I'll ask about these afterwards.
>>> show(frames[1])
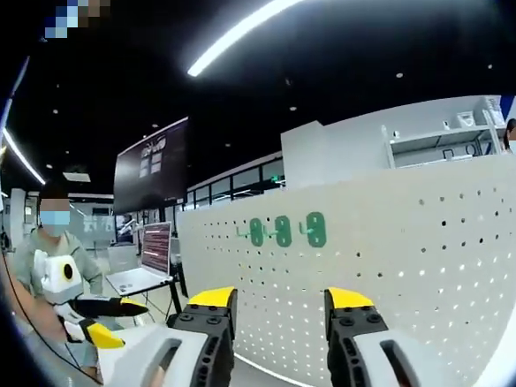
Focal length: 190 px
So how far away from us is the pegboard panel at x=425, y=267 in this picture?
about 12.6 centimetres
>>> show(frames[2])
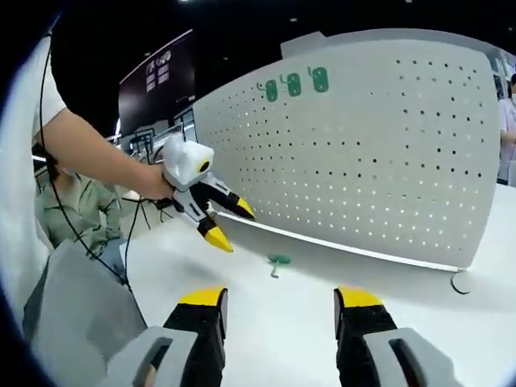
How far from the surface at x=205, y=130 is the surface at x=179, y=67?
about 38.6 centimetres
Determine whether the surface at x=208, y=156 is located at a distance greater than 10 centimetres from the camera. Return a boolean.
true
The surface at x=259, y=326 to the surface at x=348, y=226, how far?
about 22.8 centimetres
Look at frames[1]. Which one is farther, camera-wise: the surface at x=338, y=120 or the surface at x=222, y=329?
the surface at x=338, y=120
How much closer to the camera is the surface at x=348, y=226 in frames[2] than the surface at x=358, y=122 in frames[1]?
210.1 centimetres
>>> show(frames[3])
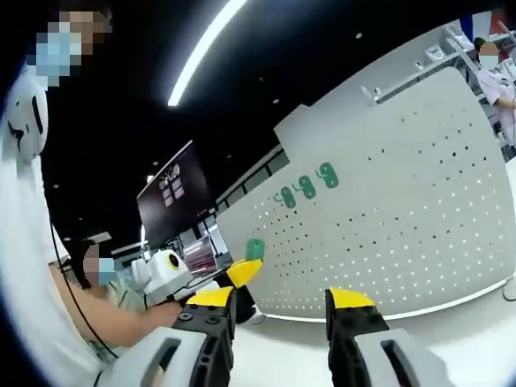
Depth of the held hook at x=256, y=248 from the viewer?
about 24.1 centimetres
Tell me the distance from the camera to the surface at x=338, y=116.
about 250.4 centimetres
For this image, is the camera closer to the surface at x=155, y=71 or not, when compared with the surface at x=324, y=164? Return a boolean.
false
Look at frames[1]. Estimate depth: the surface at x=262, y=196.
about 28.5 centimetres
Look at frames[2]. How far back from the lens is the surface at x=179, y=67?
about 59.1 centimetres
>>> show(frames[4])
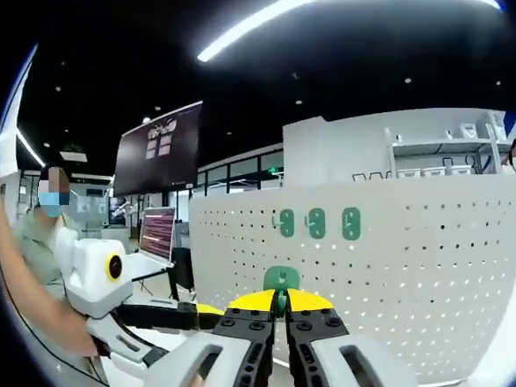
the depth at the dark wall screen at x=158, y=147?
about 70.0 centimetres
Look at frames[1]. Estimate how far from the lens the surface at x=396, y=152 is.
about 180.9 centimetres
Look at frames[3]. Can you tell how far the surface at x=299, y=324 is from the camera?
about 39.6 centimetres
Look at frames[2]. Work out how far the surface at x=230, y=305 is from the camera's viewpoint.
about 25.3 centimetres
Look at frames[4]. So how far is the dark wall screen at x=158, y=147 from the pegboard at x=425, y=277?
about 89.7 centimetres
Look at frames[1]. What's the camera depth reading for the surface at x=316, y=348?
about 20.0 centimetres
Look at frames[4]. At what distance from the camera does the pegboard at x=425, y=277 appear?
about 14.6 centimetres
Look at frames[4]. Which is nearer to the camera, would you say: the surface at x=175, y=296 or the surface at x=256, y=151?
the surface at x=175, y=296
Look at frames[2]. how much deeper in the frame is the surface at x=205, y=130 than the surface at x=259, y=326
about 30.4 centimetres
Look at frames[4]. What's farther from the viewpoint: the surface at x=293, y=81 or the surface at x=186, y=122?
the surface at x=293, y=81
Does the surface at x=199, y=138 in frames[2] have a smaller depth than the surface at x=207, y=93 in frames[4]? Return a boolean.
true
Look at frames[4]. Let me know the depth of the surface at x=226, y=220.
about 38.7 centimetres
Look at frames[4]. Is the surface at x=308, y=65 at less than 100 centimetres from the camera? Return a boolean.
false
